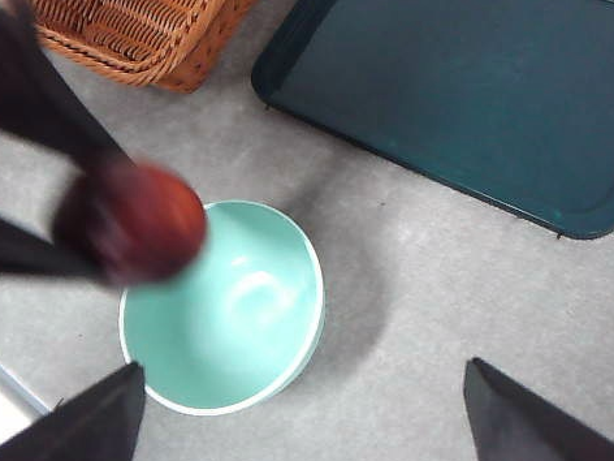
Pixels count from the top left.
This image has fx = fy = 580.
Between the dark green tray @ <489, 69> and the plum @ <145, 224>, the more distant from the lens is the dark green tray.
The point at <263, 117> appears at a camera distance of 16.7 inches.
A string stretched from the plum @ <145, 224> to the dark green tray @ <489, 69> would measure 10.4 inches.
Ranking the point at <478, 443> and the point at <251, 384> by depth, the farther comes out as the point at <251, 384>.
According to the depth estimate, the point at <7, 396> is 15.8 inches from the camera.
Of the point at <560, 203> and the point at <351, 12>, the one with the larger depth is the point at <351, 12>.
